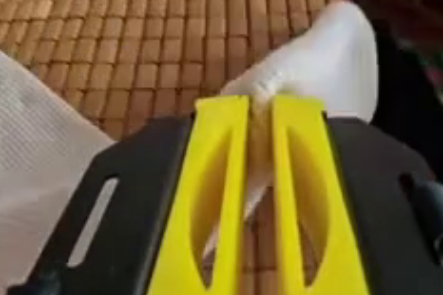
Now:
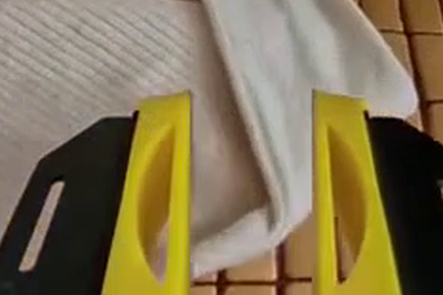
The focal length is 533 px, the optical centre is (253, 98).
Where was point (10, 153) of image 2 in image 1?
out of view
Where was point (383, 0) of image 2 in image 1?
hidden
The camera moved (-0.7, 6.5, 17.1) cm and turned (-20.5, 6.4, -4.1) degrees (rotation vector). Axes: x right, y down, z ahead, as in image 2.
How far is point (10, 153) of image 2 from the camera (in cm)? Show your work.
Match in image 1: out of view, so can't triangulate
Depth ≈ 23.2 cm
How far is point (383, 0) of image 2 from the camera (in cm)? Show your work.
Match in image 1: hidden, so can't triangulate
Depth ≈ 31.0 cm
